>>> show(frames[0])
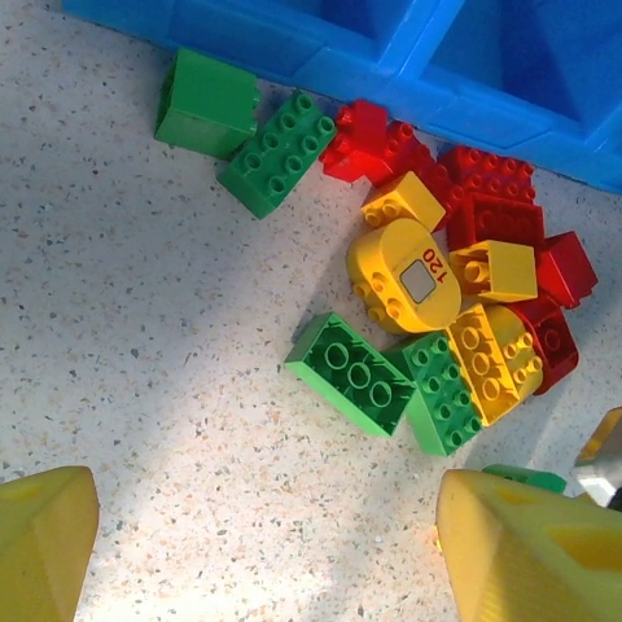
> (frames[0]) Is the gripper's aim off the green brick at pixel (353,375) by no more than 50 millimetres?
No
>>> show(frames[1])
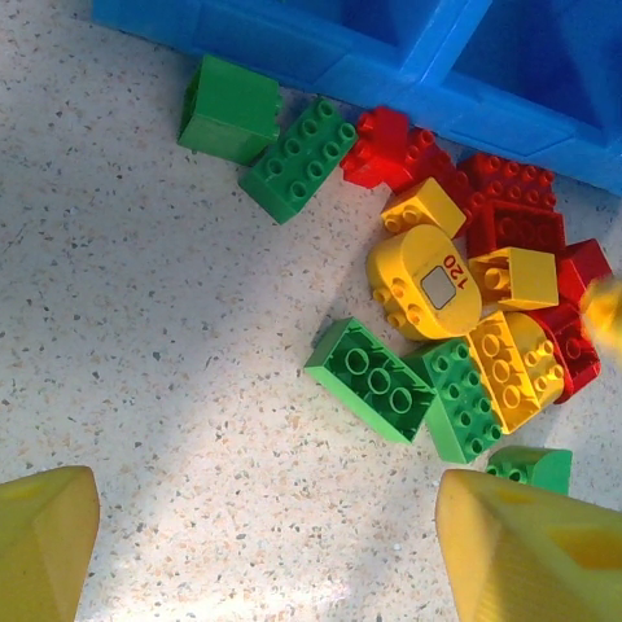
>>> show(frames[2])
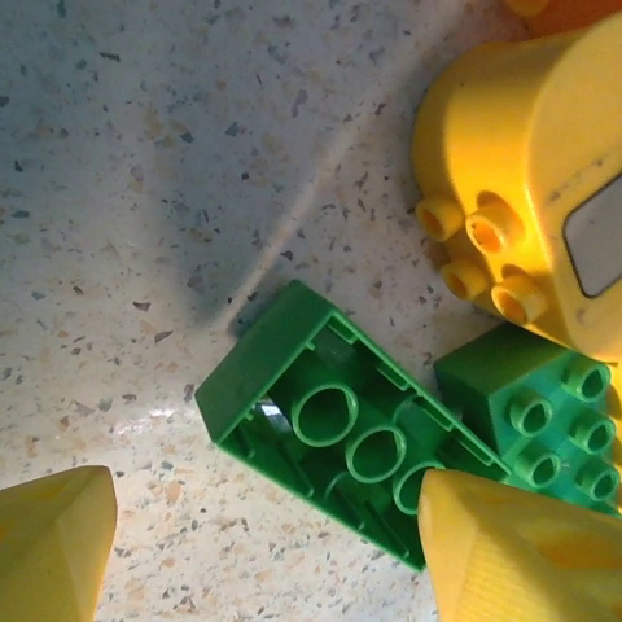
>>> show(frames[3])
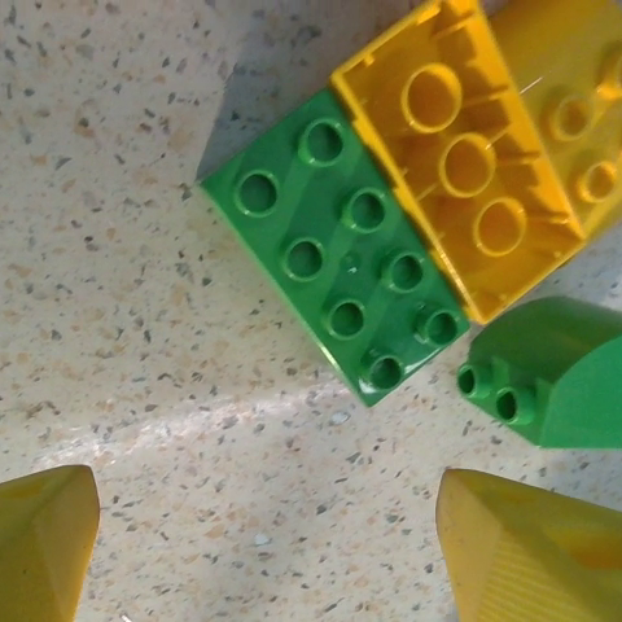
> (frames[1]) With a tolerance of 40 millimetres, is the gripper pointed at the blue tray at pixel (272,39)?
No
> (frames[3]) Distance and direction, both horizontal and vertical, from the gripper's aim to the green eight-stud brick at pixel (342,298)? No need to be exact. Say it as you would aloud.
Right by fifteen millimetres; up by twenty-eight millimetres
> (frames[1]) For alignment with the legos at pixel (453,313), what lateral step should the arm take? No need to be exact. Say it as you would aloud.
Right by ninety-eight millimetres
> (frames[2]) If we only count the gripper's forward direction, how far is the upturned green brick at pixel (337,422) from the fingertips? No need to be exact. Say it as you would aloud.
Nine millimetres
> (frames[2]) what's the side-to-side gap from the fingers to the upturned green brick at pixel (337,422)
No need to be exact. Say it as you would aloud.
Right by thirteen millimetres
